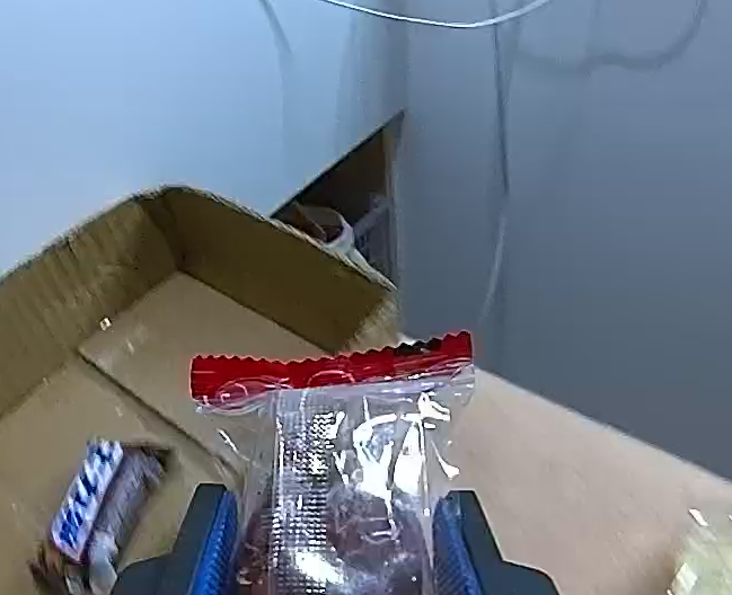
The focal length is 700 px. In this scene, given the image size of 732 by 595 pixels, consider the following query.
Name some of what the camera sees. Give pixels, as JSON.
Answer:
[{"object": "clear bag", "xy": [329, 523]}]

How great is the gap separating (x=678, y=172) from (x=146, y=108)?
481 millimetres

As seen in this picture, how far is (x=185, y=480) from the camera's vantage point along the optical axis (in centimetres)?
28.3

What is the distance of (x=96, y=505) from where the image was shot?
0.255 m

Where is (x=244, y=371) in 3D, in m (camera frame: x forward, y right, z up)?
(0.133, -0.024, -0.014)

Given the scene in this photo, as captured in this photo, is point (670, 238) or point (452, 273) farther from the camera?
point (452, 273)

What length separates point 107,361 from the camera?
337 millimetres

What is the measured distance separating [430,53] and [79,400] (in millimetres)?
543

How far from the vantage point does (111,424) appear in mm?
310

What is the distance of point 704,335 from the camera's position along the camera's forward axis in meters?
0.695

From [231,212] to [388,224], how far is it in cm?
57.4

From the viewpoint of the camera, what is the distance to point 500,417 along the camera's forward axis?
0.999 ft

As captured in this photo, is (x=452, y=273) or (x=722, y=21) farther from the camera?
(x=452, y=273)

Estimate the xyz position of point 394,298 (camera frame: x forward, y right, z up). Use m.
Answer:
(0.272, 0.011, 0.000)

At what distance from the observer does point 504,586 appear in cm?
9.0

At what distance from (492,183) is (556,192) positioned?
3.09 inches

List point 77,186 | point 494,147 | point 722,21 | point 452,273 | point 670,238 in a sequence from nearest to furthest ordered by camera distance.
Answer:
1. point 77,186
2. point 722,21
3. point 670,238
4. point 494,147
5. point 452,273

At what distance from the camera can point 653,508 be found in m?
0.264
